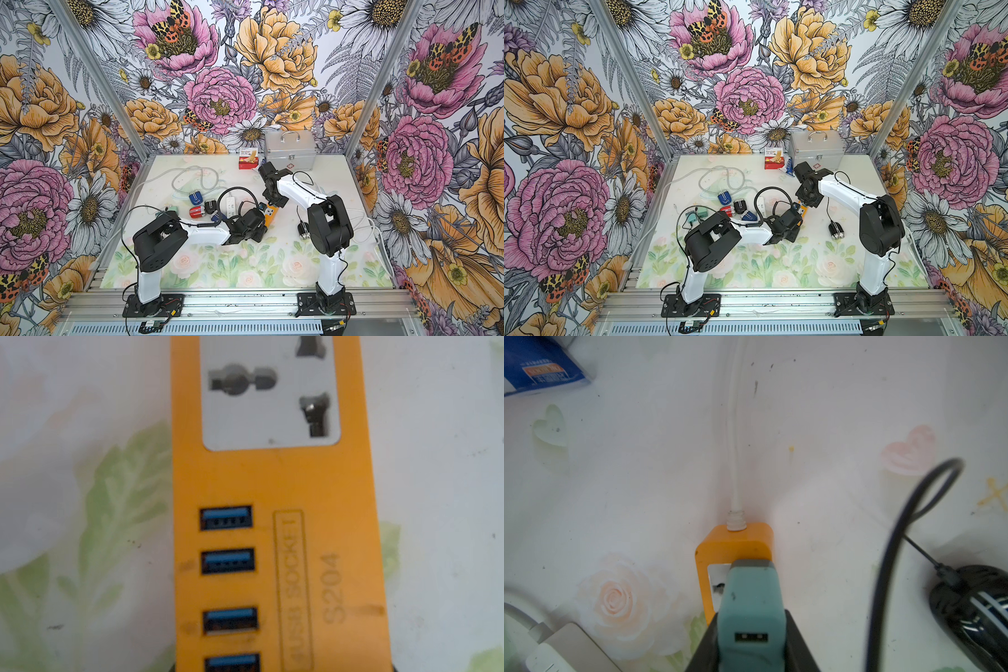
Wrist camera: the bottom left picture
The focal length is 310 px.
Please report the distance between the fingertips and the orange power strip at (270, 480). 5.7 cm.
